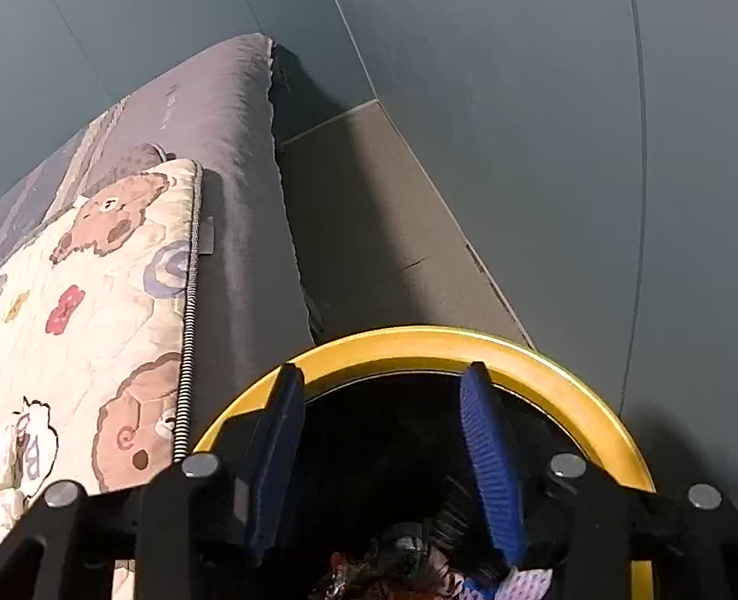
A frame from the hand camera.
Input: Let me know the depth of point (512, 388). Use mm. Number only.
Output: 248
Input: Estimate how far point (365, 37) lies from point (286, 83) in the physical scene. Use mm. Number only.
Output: 466
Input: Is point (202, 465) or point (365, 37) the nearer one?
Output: point (202, 465)
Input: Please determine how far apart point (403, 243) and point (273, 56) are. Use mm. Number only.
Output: 842
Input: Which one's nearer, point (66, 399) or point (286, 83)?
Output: point (66, 399)
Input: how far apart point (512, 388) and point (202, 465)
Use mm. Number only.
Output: 198
